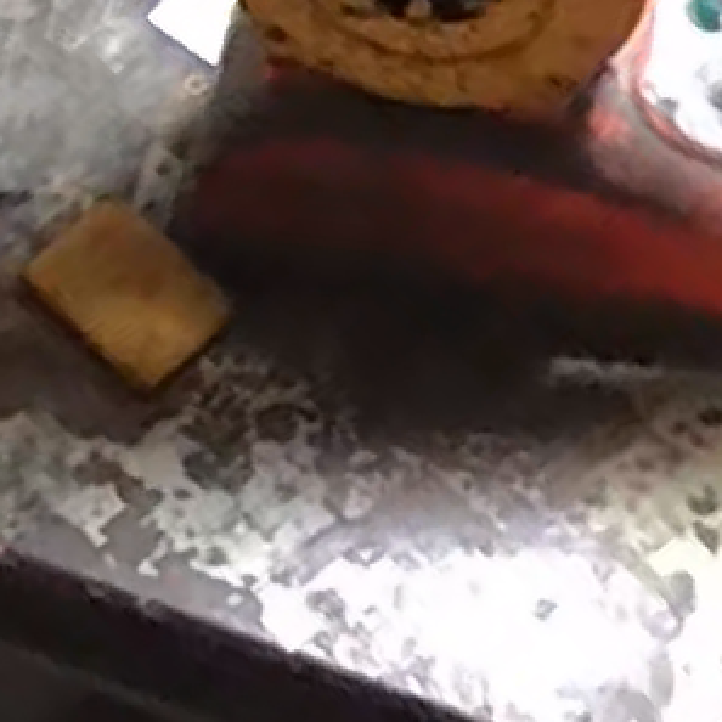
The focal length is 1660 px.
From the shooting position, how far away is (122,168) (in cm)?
65.7

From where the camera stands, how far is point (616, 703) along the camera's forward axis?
57.6 centimetres

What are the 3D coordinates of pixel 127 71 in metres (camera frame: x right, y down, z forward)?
(-0.097, -0.120, 0.679)

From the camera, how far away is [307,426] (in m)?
0.608

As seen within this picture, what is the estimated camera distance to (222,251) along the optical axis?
0.607 metres

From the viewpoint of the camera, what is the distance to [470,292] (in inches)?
23.93

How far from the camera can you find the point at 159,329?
616 millimetres

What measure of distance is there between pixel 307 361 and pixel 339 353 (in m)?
0.013

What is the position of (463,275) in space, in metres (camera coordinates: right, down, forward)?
(0.037, -0.031, 0.603)

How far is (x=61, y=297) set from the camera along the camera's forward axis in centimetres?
61.2

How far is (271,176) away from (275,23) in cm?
6.0

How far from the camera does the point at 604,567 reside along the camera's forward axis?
59.1 cm

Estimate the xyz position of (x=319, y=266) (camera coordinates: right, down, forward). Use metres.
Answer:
(-0.015, -0.035, 0.606)

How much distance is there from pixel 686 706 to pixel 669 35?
0.758ft

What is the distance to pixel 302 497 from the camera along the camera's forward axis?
59.7cm
